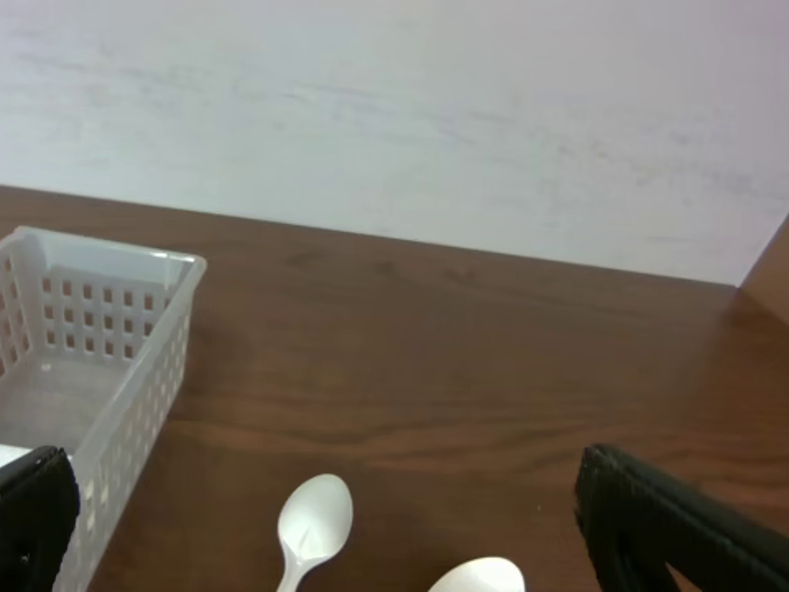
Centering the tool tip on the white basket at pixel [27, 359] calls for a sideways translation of one hundred ninety-five millimetres left.
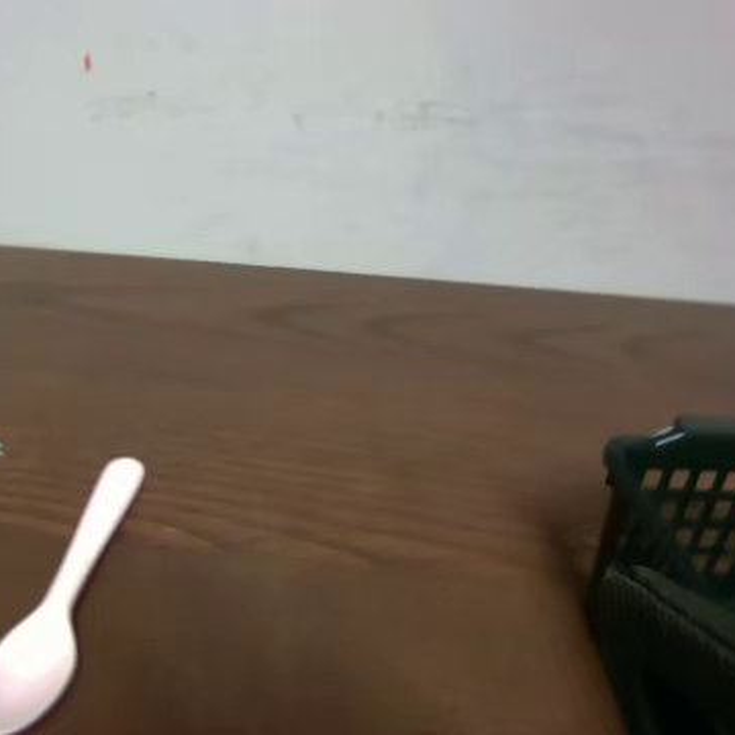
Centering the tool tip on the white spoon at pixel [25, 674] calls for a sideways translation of ninety-eight millimetres left.
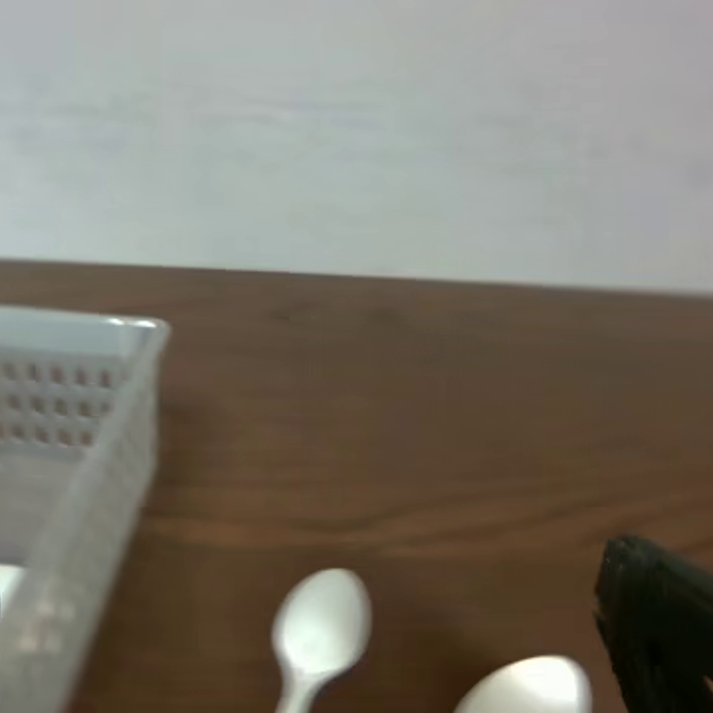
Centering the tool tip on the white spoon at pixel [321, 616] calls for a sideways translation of seventeen millimetres right.
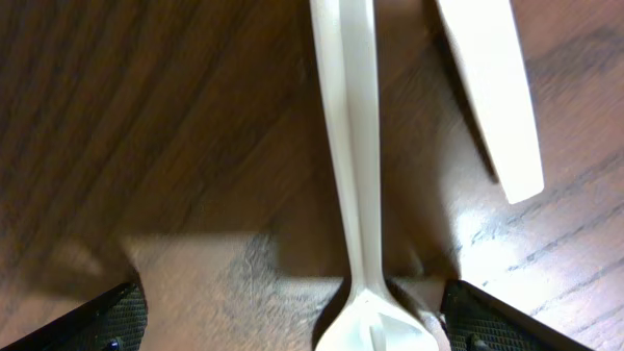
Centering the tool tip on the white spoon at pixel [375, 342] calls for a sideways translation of twenty-six millimetres right.
